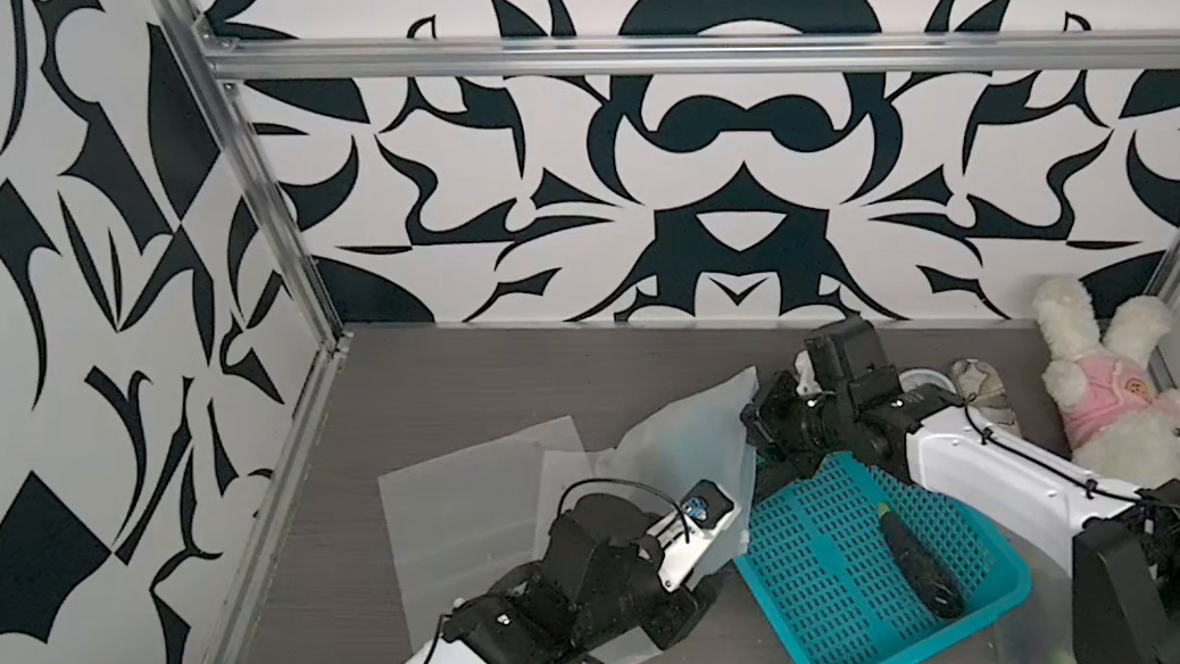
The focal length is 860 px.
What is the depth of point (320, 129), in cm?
101.4
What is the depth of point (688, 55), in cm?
93.1
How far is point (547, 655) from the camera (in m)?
0.59
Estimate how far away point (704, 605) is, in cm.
70.7
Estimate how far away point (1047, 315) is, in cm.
110.9
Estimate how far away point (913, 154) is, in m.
1.06
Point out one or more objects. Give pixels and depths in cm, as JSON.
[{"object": "dark eggplant five", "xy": [935, 582], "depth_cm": 93.1}]
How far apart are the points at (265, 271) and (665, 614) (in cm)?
76.0
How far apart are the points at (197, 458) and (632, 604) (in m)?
0.59
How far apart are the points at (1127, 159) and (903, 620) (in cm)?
64.0
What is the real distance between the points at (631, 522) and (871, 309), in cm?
72.6
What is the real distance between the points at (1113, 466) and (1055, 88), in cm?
44.0
